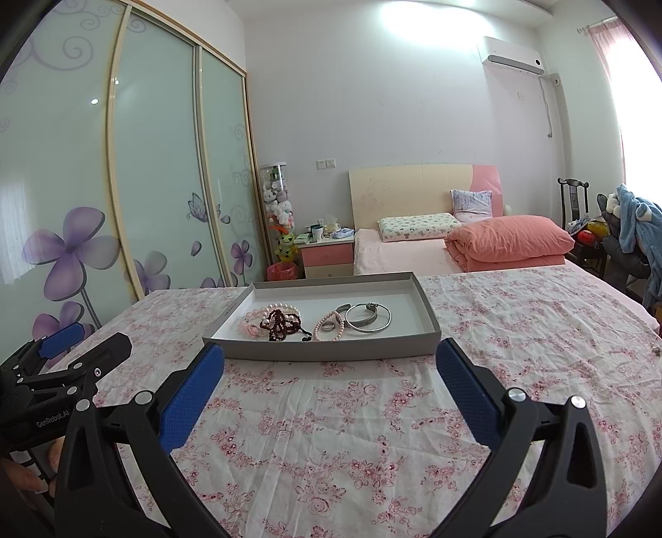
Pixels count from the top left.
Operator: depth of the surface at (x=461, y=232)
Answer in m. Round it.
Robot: 1.3 m
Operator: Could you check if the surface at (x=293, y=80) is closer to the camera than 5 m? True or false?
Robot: true
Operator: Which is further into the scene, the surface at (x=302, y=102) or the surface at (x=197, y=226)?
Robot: the surface at (x=302, y=102)
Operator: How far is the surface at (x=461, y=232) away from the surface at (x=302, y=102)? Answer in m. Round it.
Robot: 1.9 m
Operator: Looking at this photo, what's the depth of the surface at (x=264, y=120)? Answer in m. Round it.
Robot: 2.1 m
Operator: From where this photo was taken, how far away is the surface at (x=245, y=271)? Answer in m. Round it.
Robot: 2.0 m
